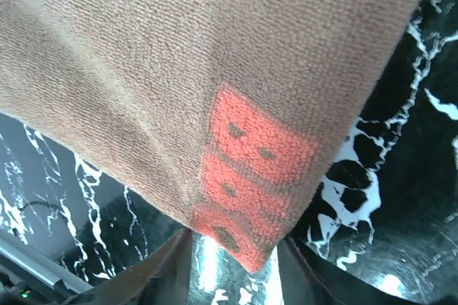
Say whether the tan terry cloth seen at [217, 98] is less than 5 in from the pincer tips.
Yes

